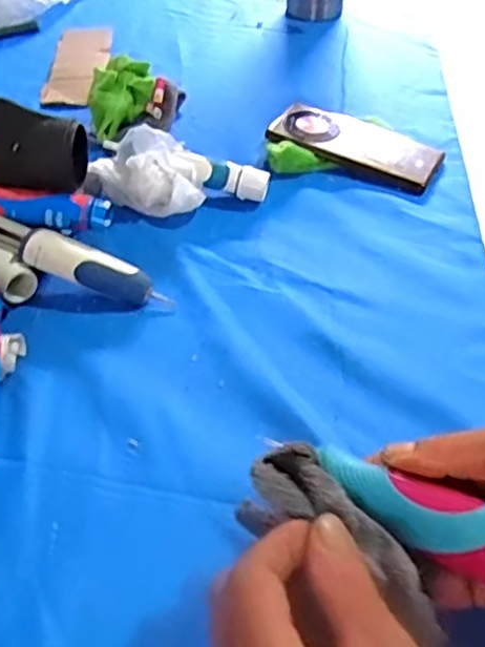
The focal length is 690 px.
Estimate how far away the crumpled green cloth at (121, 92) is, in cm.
71.2
